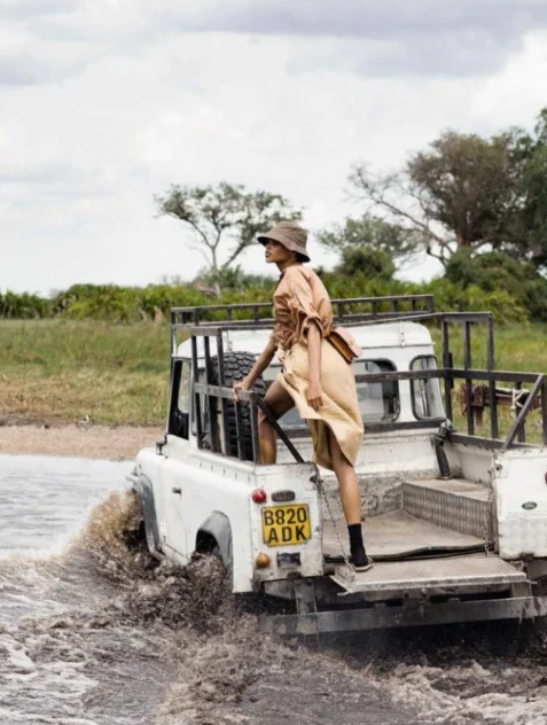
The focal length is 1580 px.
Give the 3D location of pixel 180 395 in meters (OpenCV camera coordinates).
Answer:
(-0.65, 0.23, 11.02)

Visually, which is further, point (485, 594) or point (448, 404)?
point (448, 404)

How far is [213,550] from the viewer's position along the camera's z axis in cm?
907

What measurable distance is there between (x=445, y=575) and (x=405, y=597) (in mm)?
247

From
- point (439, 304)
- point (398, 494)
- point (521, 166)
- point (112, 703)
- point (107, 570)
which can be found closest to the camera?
point (112, 703)

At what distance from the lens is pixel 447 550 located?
8712 millimetres

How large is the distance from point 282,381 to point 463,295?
38.6 metres

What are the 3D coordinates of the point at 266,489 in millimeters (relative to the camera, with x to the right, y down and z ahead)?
(-36, 666, 8286)

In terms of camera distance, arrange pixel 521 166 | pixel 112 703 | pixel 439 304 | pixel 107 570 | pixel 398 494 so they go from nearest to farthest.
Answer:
pixel 112 703 < pixel 398 494 < pixel 107 570 < pixel 439 304 < pixel 521 166

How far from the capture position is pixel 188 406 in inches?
420

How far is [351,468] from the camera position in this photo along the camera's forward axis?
8.62m

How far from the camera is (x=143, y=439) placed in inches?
888

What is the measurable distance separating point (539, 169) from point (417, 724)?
5776 cm

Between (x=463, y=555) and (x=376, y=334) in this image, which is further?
(x=376, y=334)

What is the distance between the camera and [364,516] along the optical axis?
9.90 meters

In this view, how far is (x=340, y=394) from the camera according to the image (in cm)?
864

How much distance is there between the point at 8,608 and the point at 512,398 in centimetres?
374

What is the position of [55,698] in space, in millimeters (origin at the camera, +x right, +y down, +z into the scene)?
(-1111, 1710, 8034)

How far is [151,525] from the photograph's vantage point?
36.6 ft

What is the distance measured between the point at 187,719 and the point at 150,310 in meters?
37.9

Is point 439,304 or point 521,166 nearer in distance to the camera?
point 439,304

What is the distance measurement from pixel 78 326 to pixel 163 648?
30.5 m

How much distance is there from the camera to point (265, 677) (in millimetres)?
7946
